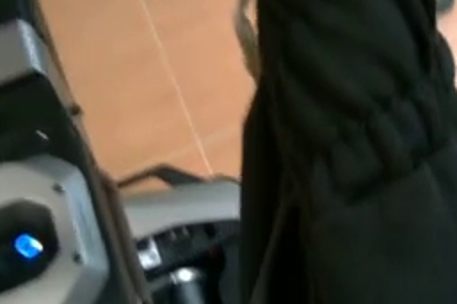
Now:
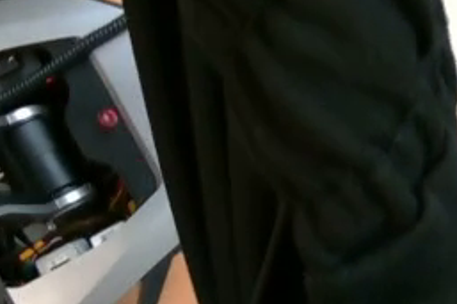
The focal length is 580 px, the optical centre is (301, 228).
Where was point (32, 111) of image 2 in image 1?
[193, 274]
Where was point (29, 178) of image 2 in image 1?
out of view
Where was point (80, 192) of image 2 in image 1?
out of view
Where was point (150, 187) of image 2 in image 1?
out of view
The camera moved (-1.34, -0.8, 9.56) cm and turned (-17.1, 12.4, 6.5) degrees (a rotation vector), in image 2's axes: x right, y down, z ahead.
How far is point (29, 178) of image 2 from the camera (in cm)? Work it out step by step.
Same point in image 1: out of view, so can't triangulate
Estimated depth ≈ 87.2 cm
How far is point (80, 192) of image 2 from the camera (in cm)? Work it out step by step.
Same point in image 1: out of view, so can't triangulate
Estimated depth ≈ 88.0 cm
